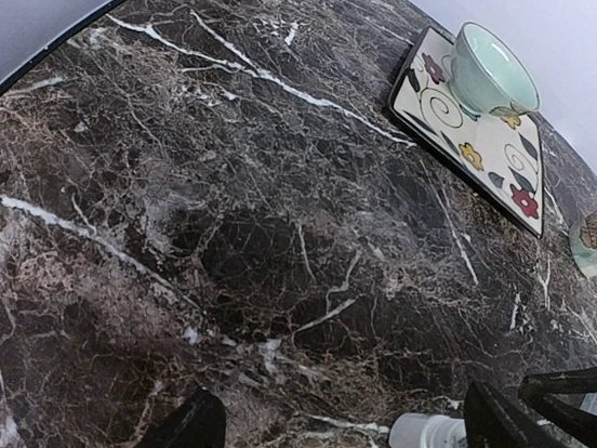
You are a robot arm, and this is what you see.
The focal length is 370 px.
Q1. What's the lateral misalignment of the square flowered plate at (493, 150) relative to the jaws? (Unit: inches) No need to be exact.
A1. 6 inches right.

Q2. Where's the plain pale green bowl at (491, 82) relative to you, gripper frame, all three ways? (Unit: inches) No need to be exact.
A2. 5 inches right, 3 inches up, 11 inches forward.

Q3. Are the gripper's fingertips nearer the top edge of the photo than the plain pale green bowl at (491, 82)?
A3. No.

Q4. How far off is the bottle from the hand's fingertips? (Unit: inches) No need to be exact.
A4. 4 inches.

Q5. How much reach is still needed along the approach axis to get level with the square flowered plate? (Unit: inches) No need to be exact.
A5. 12 inches.

